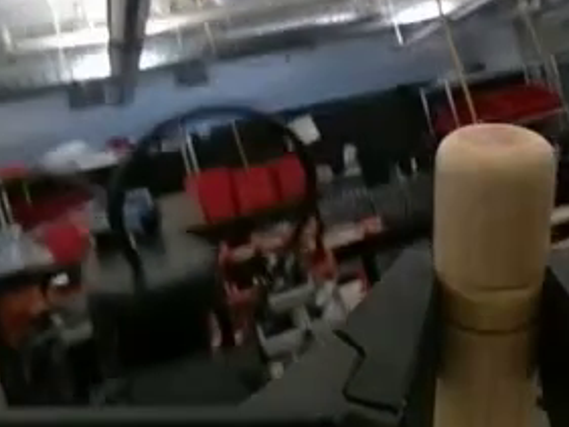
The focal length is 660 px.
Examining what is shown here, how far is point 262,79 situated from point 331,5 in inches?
31.72

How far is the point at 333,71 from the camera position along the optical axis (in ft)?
16.835

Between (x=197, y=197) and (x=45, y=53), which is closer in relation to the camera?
(x=197, y=197)

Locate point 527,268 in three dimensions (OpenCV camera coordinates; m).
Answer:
(0.034, 0.008, 0.089)

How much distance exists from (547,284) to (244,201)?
2143mm

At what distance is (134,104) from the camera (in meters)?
4.964

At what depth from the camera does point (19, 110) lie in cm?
483.6

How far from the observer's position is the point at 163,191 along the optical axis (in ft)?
7.259

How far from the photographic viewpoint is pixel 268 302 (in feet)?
7.252

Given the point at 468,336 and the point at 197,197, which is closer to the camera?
the point at 468,336

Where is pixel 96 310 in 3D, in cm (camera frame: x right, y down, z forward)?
(-8.7, 4.6, 34.0)

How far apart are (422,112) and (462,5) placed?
96.0 cm

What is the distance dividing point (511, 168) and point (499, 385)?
0.033m

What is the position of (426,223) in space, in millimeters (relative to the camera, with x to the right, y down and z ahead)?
(511, 37, 2298)

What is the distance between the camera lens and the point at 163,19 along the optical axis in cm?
498.2

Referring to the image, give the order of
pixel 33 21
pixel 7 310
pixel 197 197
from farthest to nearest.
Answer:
pixel 33 21, pixel 7 310, pixel 197 197

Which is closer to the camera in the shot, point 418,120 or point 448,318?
point 448,318

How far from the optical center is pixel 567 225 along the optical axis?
2.501 meters

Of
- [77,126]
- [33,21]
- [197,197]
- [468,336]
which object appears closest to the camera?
[468,336]

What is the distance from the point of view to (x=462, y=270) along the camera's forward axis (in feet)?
0.296

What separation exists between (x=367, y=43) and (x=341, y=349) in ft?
17.365

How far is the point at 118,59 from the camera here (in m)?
4.782

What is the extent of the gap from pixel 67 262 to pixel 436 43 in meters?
3.717
